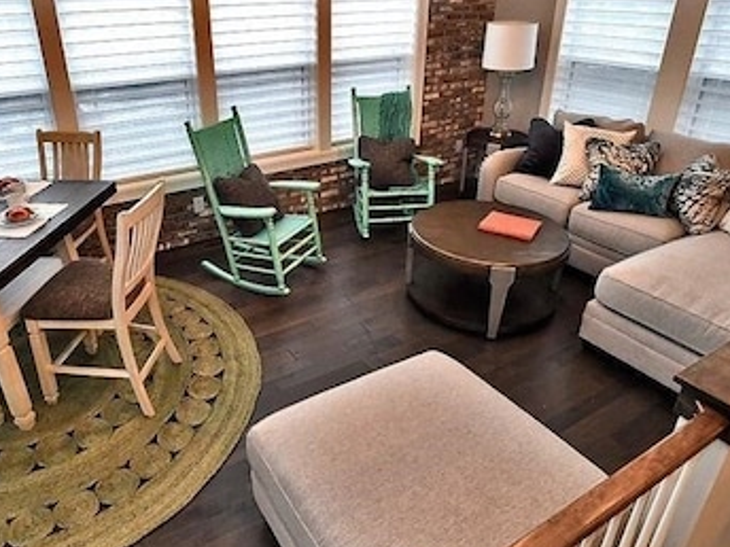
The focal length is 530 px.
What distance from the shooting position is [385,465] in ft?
5.08

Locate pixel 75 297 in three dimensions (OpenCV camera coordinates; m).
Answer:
(-1.23, 0.10, 2.10)

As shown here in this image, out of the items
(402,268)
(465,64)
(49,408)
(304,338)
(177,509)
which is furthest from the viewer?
(465,64)

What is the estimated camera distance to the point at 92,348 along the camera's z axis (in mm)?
2553

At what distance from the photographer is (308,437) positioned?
1630 mm

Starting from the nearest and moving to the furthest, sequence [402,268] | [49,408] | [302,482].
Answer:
1. [302,482]
2. [49,408]
3. [402,268]

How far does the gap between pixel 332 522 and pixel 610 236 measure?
253cm

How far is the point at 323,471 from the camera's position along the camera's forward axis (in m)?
1.53

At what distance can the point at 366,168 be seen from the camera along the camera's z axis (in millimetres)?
3815

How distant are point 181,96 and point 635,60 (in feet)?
10.6

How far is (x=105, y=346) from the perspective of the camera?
104 inches

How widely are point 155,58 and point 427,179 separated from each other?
2.13m

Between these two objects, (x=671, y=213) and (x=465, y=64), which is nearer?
(x=671, y=213)

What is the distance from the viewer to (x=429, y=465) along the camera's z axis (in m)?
1.56

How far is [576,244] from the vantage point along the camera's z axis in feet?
11.4

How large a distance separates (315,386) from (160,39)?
238cm

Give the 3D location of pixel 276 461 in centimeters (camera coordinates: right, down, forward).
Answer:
(-27, 56, 159)

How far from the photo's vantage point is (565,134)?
3.75m

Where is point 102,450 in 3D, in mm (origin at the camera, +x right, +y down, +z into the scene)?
(-1085, 724, 2094)

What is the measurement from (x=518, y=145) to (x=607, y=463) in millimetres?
2659

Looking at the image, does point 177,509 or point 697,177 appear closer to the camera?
point 177,509

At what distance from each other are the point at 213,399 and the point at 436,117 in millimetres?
3342

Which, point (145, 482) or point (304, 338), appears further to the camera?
point (304, 338)
